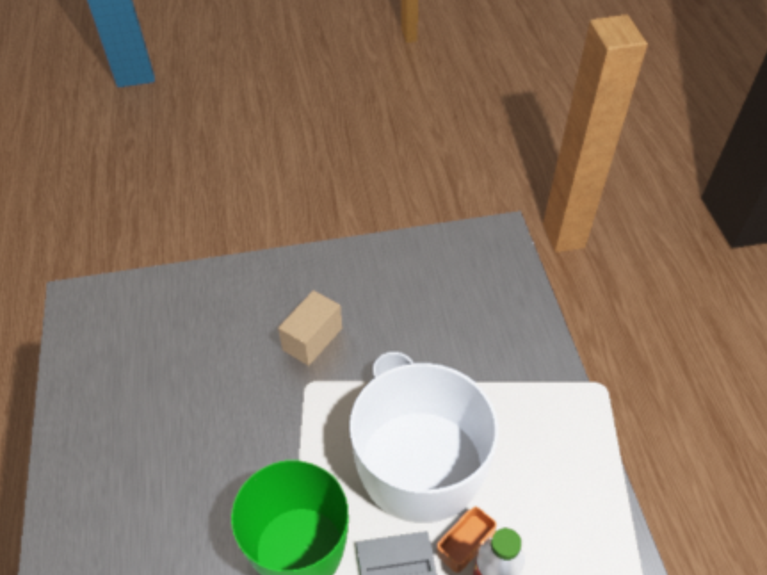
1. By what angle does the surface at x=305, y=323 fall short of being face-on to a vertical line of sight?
about 0°
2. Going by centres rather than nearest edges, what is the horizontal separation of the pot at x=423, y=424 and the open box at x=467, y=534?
about 113 millimeters
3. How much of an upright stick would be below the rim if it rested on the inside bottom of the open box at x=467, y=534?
about 25 millimeters
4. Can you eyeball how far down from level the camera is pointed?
about 51°
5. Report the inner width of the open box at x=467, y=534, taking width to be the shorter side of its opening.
about 32 millimeters
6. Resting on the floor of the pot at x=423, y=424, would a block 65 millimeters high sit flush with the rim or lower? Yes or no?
yes
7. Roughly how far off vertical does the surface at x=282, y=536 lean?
about 90°
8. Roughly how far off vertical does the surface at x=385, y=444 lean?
about 90°
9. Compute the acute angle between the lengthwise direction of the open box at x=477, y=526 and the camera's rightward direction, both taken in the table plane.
about 47°
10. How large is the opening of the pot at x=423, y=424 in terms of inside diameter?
about 165 millimeters
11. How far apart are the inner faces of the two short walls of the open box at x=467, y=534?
about 69 millimeters
